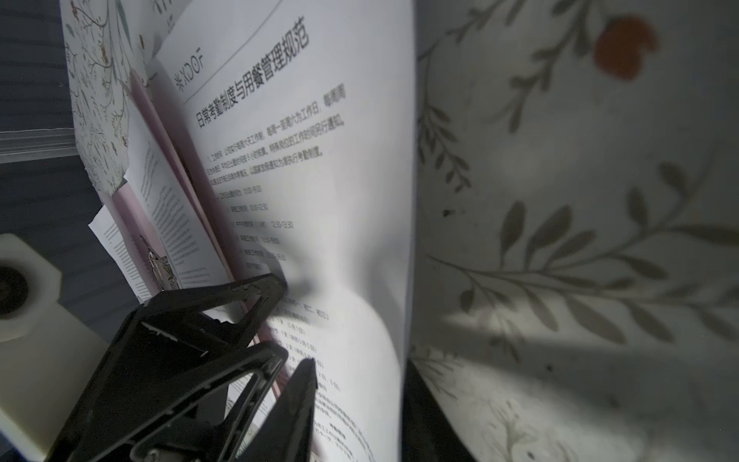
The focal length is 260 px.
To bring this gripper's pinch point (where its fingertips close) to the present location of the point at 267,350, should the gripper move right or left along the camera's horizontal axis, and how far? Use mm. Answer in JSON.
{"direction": "left", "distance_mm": 40}

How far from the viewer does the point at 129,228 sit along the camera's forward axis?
1.272ft

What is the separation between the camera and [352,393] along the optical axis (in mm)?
148

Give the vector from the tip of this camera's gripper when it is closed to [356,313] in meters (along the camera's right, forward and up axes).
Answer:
(0.001, 0.027, 0.012)

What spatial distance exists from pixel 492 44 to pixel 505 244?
47 mm

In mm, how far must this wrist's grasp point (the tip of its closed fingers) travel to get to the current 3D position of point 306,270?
57

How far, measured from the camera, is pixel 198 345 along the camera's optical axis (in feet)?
0.530

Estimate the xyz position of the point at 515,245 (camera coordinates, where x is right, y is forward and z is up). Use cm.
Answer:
(4.4, 7.1, -0.5)

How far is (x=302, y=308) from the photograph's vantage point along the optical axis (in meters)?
0.156

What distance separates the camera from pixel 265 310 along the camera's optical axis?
163 millimetres

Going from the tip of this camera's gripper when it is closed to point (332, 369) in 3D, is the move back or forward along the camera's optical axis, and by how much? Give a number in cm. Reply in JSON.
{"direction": "forward", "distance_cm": 6.1}

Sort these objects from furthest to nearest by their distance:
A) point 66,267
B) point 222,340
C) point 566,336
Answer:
1. point 66,267
2. point 222,340
3. point 566,336

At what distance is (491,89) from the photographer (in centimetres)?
6.3

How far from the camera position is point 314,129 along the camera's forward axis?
0.094 m

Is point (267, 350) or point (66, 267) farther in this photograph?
point (66, 267)

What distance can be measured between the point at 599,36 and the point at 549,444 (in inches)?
4.17

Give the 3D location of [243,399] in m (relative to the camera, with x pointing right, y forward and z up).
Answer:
(-0.055, 0.127, -0.080)

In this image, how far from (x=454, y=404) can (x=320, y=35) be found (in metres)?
0.133

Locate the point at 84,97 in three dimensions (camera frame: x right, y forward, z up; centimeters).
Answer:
(-40.0, 38.1, 17.7)

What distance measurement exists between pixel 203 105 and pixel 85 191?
0.779m

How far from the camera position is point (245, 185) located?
14.7cm

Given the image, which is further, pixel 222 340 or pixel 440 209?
pixel 222 340

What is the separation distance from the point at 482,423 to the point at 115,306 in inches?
34.29

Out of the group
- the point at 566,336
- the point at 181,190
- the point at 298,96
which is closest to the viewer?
the point at 566,336

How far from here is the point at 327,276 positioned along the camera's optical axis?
12.6cm

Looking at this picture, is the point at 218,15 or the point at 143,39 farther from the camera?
the point at 143,39

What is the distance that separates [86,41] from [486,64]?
41.7cm
